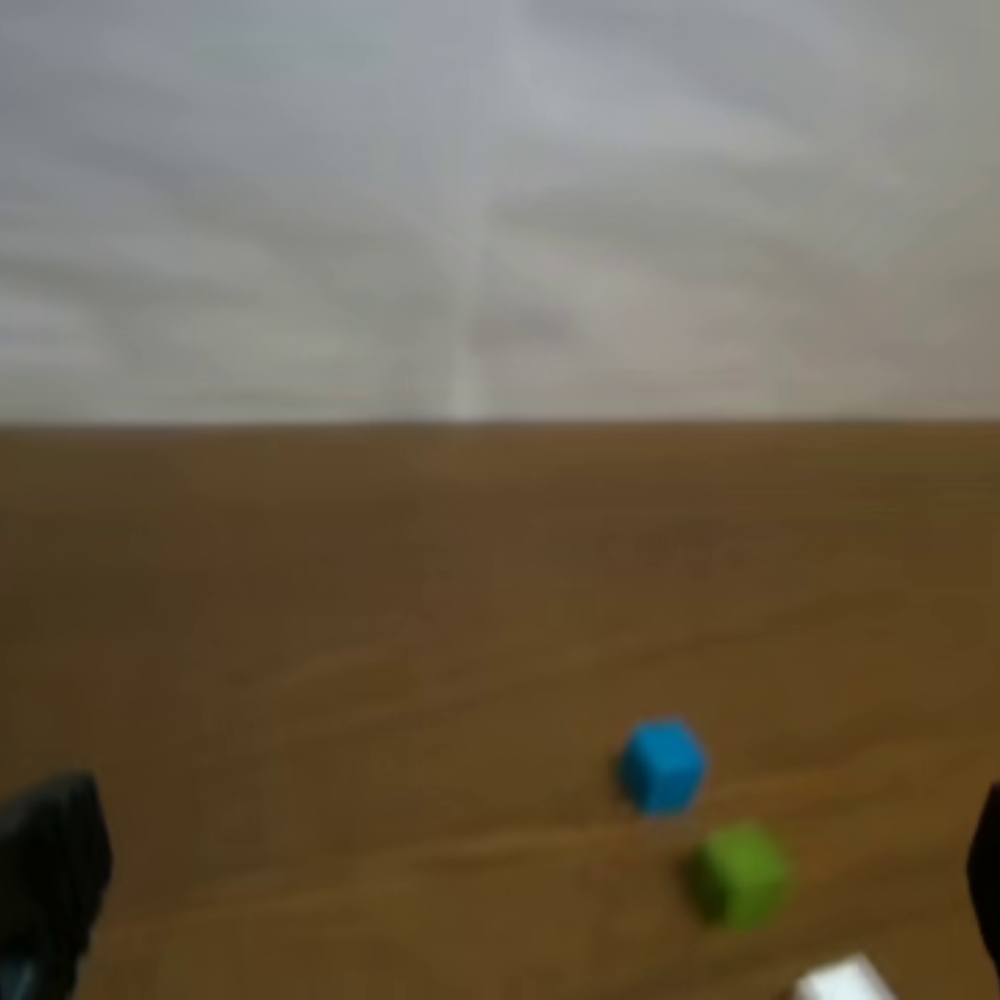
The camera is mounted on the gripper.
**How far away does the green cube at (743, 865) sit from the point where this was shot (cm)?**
Around 34.5 cm.

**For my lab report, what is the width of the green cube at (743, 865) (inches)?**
Probably around 1.5 in.

